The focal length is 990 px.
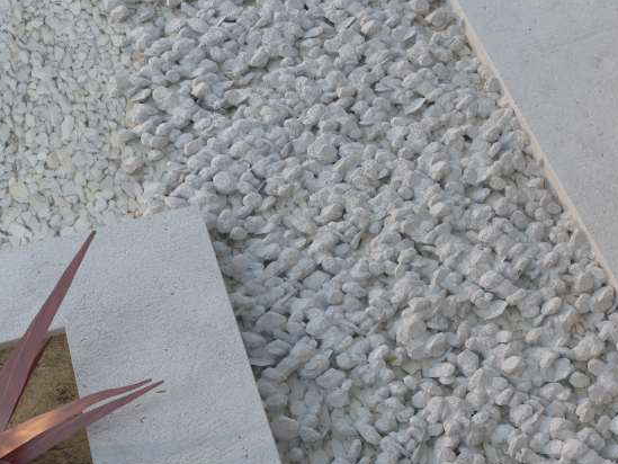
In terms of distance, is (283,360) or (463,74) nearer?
(283,360)

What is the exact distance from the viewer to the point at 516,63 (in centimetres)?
254

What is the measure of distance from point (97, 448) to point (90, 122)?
3.00ft

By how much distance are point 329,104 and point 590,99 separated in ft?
2.15

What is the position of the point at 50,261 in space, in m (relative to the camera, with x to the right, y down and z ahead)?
(-0.54, 0.06, 2.09)

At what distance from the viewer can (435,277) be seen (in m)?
2.18

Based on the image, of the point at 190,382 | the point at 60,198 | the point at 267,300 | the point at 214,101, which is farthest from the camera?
the point at 214,101

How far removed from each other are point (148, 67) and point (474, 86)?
84cm

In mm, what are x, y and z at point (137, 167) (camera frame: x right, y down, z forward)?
(-403, -152, 2361)

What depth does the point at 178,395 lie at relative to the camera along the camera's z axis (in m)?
1.93

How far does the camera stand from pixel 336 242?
7.41 ft

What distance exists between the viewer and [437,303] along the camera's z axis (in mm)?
2139

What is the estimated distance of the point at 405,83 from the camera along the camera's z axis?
8.26 feet

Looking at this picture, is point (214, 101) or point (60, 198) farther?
point (214, 101)

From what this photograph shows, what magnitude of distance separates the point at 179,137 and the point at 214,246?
33 cm

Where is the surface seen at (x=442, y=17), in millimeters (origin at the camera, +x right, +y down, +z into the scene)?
(361, -578, 2677)

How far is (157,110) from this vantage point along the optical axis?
2464 millimetres

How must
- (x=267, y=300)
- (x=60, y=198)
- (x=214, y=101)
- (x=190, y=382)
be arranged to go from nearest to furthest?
(x=190, y=382) → (x=267, y=300) → (x=60, y=198) → (x=214, y=101)

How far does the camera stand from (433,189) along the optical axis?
232cm

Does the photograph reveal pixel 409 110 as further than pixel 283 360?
Yes

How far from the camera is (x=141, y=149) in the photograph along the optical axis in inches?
95.2

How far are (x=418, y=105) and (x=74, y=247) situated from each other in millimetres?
922

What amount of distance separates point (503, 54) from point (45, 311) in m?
1.35
